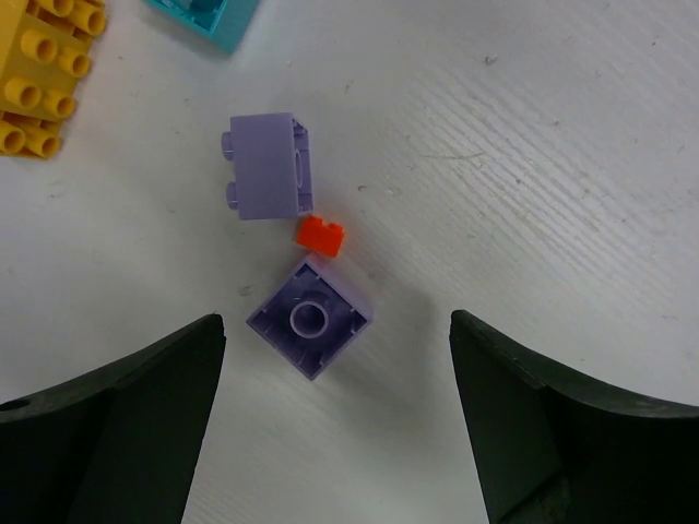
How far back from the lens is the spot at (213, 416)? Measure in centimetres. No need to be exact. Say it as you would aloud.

Eighteen centimetres.

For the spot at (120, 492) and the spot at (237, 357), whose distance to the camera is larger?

The spot at (237, 357).

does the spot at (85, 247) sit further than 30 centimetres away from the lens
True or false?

False.

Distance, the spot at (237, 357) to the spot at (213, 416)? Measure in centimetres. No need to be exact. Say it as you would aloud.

Three centimetres.

